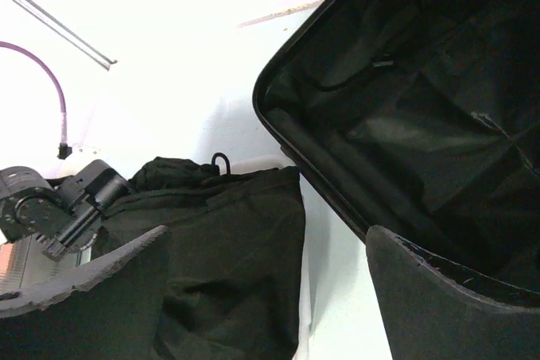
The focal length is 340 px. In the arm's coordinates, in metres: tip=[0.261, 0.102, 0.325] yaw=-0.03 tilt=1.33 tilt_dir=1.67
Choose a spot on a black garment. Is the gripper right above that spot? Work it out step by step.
Black garment: at (232, 214)
Going straight down, the gripper lands at: (399, 300)
Error right in the picture ≈ -0.133 m
Error up in the picture ≈ 0.082 m
Picture right, in the arm's axes = (cos(yaw), sin(yaw)) = (cos(-0.03), sin(-0.03)) = (1.000, -0.030)
Picture up, in the arm's axes = (-sin(yaw), cos(yaw)) = (0.030, 1.000)
Move = error right × picture right + error up × picture up = -0.133 × (1.000, -0.030) + 0.082 × (0.030, 1.000) = (-0.131, 0.086) m
New position = tip + move = (0.261, 0.102) + (-0.131, 0.086) = (0.130, 0.188) m
Length of the move = √((-0.131)² + 0.086²) = 0.157 m
Lined up (within 0.02 m)? 0.157 ≥ 0.02, so no
